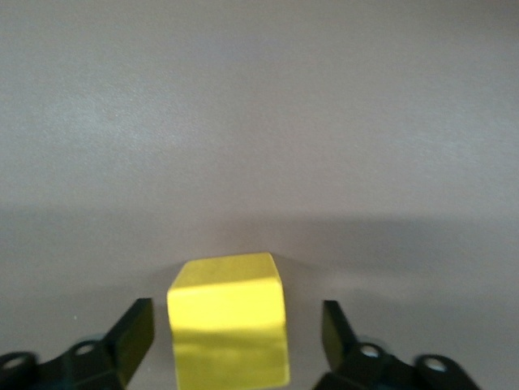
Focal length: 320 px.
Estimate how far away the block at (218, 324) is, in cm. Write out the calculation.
Physical size ≈ 4.9 cm
Edge pixels: (170, 330), (285, 318)
Apparent size = √((285 - 170)² + (330 - 318)²) = 116 px
Distance = focal length · physical size / apparent size = 320 · 4.9 / 116 = 13.5 cm
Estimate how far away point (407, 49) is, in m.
0.174
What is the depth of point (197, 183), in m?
0.176
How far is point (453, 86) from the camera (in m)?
0.176
